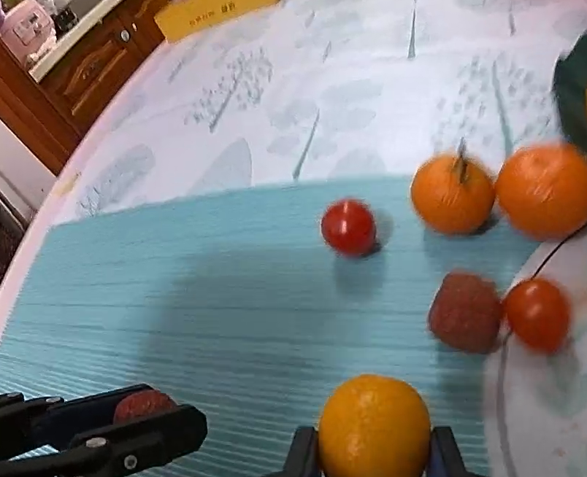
**Question:** how far behind the point at x=75, y=335, depth-wise, is the point at x=166, y=131?
[A] 209 mm [B] 115 mm
**Answer:** [B] 115 mm

**Question:** Could you estimate how much farther the point at x=545, y=57 is from the camera than the point at x=564, y=456?
[A] 255 mm [B] 77 mm [C] 140 mm
**Answer:** [C] 140 mm

**Question:** For this image, determine the depth of the yellow box located at x=225, y=1.
[A] 531 mm [B] 999 mm
**Answer:** [A] 531 mm

